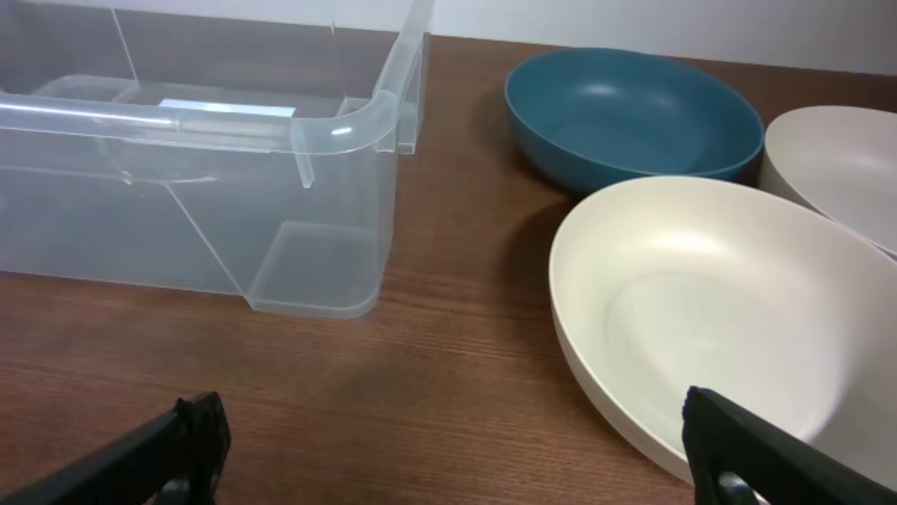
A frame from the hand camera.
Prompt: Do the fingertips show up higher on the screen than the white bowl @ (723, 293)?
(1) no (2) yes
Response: 1

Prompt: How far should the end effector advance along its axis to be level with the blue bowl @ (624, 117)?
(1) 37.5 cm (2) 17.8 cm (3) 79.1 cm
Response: 1

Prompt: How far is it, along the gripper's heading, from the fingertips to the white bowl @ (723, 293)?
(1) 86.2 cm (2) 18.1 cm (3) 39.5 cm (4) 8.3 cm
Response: 2

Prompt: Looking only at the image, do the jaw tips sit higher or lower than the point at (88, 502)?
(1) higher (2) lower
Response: 1

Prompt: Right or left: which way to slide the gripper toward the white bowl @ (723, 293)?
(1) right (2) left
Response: 1

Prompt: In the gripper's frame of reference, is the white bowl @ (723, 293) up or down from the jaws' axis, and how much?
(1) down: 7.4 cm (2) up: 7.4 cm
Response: 1

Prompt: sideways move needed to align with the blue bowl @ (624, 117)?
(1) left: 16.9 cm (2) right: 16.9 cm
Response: 2

